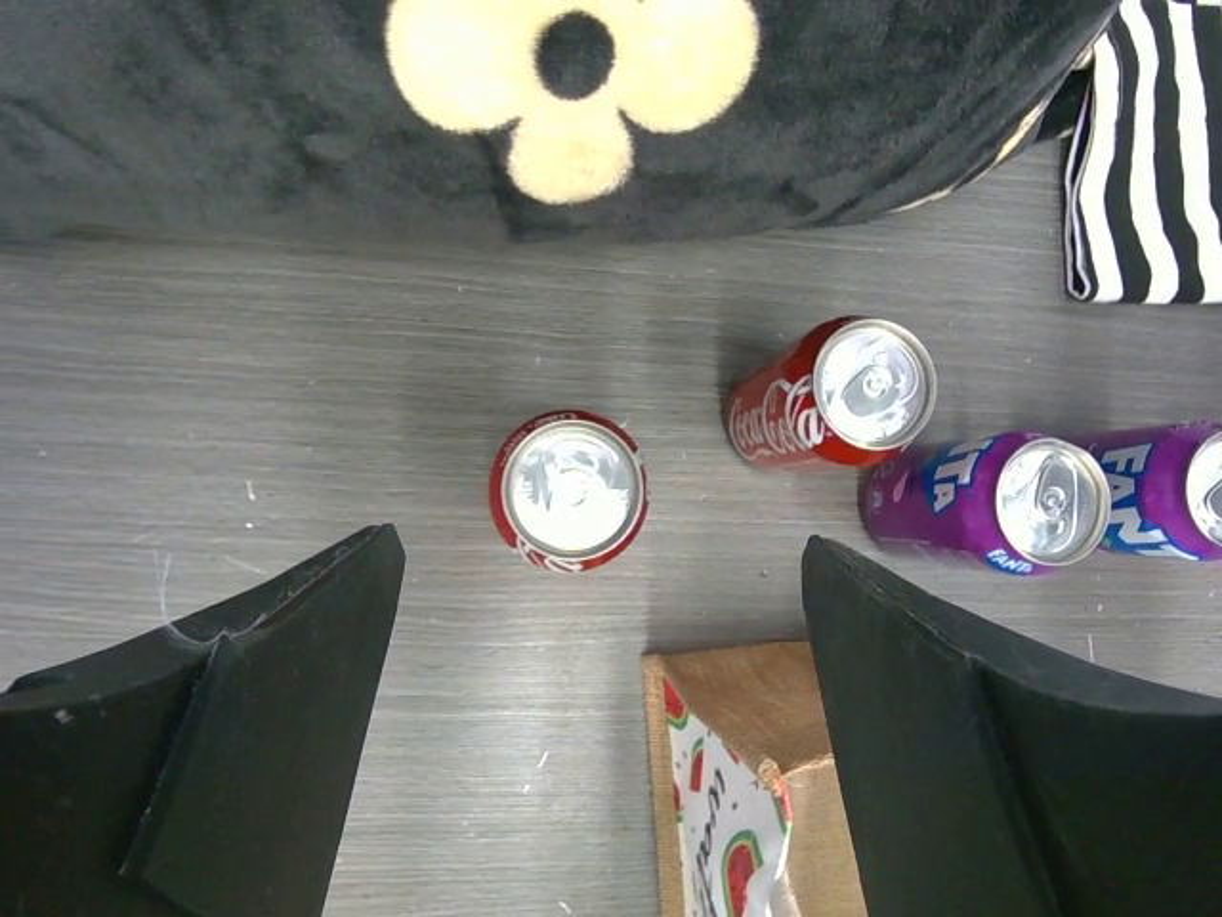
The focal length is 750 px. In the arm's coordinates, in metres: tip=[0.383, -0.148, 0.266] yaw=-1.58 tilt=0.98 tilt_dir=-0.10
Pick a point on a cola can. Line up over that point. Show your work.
Cola can: pixel (566, 482)
Spot straight below the gripper: (554, 539)
Gap right in the image ≈ 0.005 m
Gap up in the image ≈ 0.022 m
Image right, in the arm's axes = (cos(yaw), sin(yaw)) = (cos(-1.58), sin(-1.58)) = (-0.009, -1.000)
Image up, in the arm's axes = (-sin(yaw), cos(yaw)) = (1.000, -0.009)
Move = gap right · image right + gap up · image up = 0.005 · (-0.009, -1.000) + 0.022 · (1.000, -0.009) = (0.022, -0.005) m
New position = tip + move = (0.383, -0.148) + (0.022, -0.005) = (0.405, -0.153) m
Distance to move = √(0.022² + (-0.005)²) = 0.023 m
Lined up already (within 0.02 m)? 0.023 ≥ 0.02, so no
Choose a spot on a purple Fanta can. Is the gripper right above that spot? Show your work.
Purple Fanta can: pixel (1007, 501)
Spot straight below the gripper: (554, 539)
Gap right in the image ≈ 0.190 m
Gap up in the image ≈ 0.017 m
Image right, in the arm's axes = (cos(yaw), sin(yaw)) = (cos(-1.58), sin(-1.58)) = (-0.009, -1.000)
Image up, in the arm's axes = (-sin(yaw), cos(yaw)) = (1.000, -0.009)
Move = gap right · image right + gap up · image up = 0.190 · (-0.009, -1.000) + 0.017 · (1.000, -0.009) = (0.015, -0.190) m
New position = tip + move = (0.383, -0.148) + (0.015, -0.190) = (0.398, -0.338) m
Distance to move = √(0.015² + (-0.190)²) = 0.191 m
Lined up (within 0.02 m)? 0.191 ≥ 0.02, so no
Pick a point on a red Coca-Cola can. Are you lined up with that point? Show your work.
Red Coca-Cola can: pixel (846, 396)
Spot straight below the gripper: (554, 539)
Gap right in the image ≈ 0.117 m
Gap up in the image ≈ 0.058 m
Image right, in the arm's axes = (cos(yaw), sin(yaw)) = (cos(-1.58), sin(-1.58)) = (-0.009, -1.000)
Image up, in the arm's axes = (-sin(yaw), cos(yaw)) = (1.000, -0.009)
Move = gap right · image right + gap up · image up = 0.117 · (-0.009, -1.000) + 0.058 · (1.000, -0.009) = (0.057, -0.118) m
New position = tip + move = (0.383, -0.148) + (0.057, -0.118) = (0.440, -0.266) m
Distance to move = √(0.057² + (-0.118)²) = 0.131 m
Lined up (within 0.02 m)? 0.131 ≥ 0.02, so no
